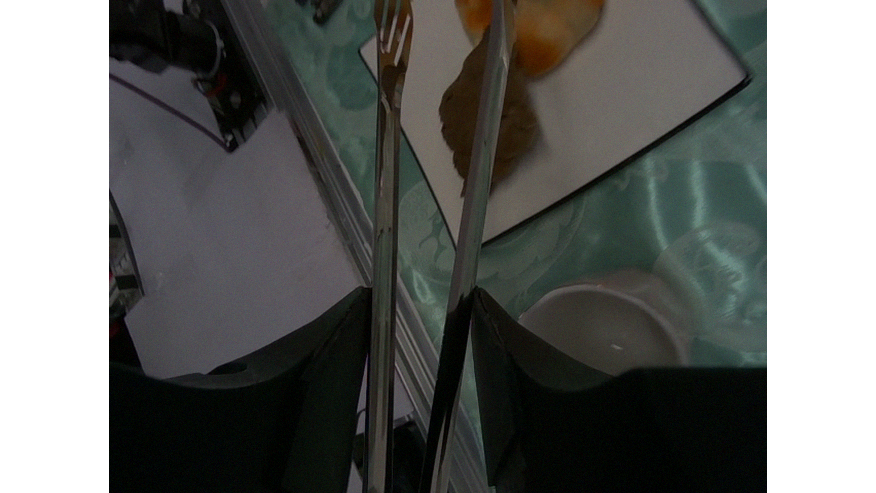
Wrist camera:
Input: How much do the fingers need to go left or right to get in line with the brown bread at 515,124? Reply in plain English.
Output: The side-to-side move that centers the gripper on the brown bread at 515,124 is 0.057 m to the right.
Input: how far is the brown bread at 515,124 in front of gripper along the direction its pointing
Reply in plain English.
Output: The axial distance from the jaws to the brown bread at 515,124 is 0.154 m.
